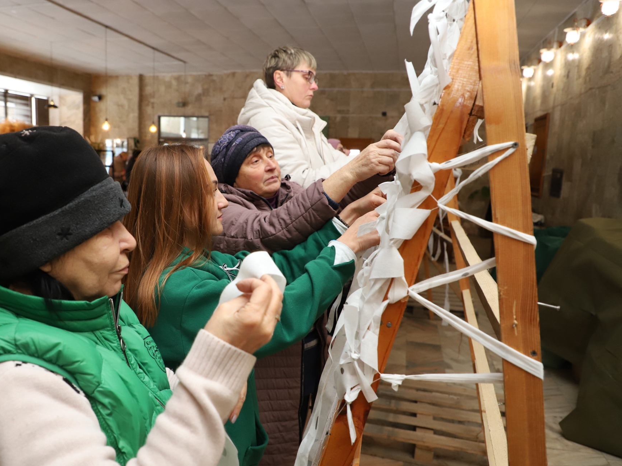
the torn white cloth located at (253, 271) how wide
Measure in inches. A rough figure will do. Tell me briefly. Around 3 inches across.
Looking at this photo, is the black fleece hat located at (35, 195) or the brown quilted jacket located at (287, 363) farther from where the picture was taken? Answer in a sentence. It would be the brown quilted jacket.
